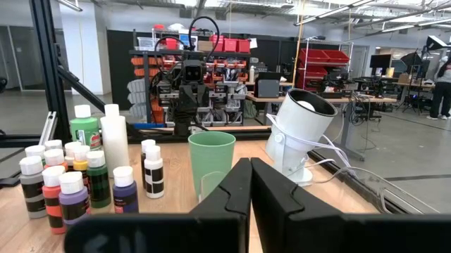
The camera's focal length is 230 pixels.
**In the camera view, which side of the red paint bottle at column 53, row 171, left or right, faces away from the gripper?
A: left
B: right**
A: left

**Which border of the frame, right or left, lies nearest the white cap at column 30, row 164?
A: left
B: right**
A: left

